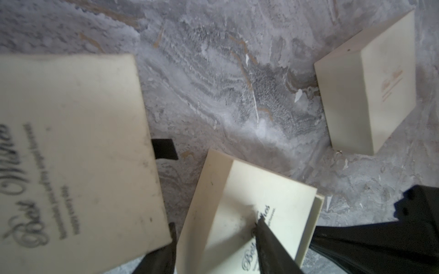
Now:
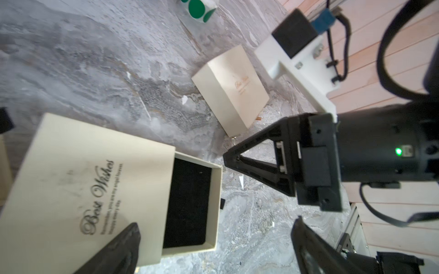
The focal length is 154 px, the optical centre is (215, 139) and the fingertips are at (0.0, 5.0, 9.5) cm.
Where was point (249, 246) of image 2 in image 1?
[314, 267]
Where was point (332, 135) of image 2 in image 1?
out of view
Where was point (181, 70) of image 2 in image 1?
[305, 50]
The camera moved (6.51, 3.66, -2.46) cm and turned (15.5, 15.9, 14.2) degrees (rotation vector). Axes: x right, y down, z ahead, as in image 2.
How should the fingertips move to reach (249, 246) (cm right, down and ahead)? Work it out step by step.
In image 1: (314, 267)
Lens distortion: small
With the camera's turn undone = (314, 267) rotated by (-15.5, -15.9, -14.2) degrees = (313, 295)
Parallax in x = 313 - 249 = 64 px
Pixels from centre = 313 - 215 = 98 px
Depth = (focal length × move right - pixels from centre × move ahead) / parallax = (154 × 6.51 - 98 × (-2.46)) / 64 = (1002.54 - (-241.08)) / 64 = 1243.62 / 64 = 19.4 cm
Right of the camera ≈ 4.3 cm
Down from the camera ≈ 12.6 cm
From the fingertips = (right, down, depth) - fingertips = (4.3, 12.6, 19.4) - (0.0, 5.0, 9.5) = (4.3, 7.6, 9.9) cm
Between the fingers? no
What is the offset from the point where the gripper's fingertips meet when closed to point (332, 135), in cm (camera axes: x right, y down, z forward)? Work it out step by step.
In image 1: out of view, so can't triangulate
Depth by eye ≈ 9.7 cm
Right of the camera = (x - centre x) × depth / focal length = (332 - 215) × 9.7 / 154 = 7.4 cm
Down from the camera = (y - centre y) × depth / focal length = (135 - 139) × 9.7 / 154 = -0.3 cm
From the fingertips = (right, down, depth) - fingertips = (7.4, -0.3, 9.7) - (0.0, 5.0, 9.5) = (7.4, -5.3, 0.2) cm
Between the fingers? no
